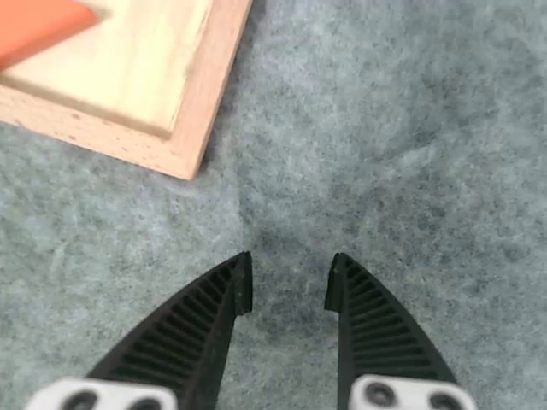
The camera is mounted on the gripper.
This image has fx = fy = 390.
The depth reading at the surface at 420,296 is 5.2 inches.
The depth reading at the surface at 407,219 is 5.1 inches.
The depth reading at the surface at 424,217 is 5.1 inches.
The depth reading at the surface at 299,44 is 4.8 inches.
